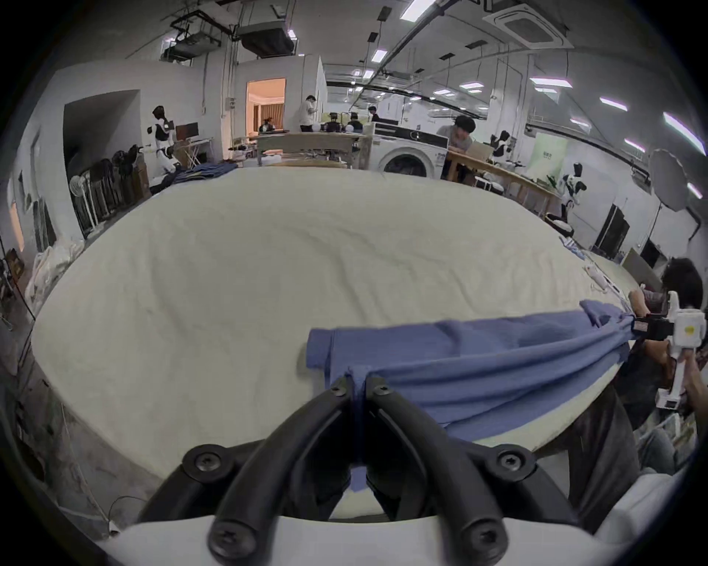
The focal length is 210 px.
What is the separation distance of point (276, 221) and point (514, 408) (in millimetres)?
462

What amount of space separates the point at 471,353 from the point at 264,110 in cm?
689.8

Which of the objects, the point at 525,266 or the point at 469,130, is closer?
the point at 525,266

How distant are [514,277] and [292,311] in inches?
15.96

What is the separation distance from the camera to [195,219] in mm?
380

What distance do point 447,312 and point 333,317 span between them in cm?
14.2

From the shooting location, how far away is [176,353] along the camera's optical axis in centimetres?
15.6

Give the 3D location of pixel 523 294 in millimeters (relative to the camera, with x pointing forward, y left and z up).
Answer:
(297, -302, -20)

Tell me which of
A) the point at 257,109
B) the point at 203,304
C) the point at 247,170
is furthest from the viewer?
the point at 257,109

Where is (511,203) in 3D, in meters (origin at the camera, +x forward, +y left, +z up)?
(0.989, -0.958, 0.486)

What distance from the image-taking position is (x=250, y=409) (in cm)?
13.7

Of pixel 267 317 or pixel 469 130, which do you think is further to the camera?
pixel 469 130

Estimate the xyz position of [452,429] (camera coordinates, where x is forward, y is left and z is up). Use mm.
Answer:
(122, -74, -110)

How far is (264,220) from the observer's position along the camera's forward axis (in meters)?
0.387

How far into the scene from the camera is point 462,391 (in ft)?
0.438

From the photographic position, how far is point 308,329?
20.8 centimetres

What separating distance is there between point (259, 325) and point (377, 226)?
0.996ft

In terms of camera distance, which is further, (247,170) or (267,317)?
(247,170)

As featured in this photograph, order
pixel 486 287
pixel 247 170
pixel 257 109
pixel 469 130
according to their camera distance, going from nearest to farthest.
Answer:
pixel 486 287
pixel 247 170
pixel 469 130
pixel 257 109

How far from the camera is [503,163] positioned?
3.129 m

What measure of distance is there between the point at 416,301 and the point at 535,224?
0.980 metres

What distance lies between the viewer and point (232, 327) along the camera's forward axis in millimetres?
194

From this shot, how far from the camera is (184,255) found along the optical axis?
27.3 centimetres
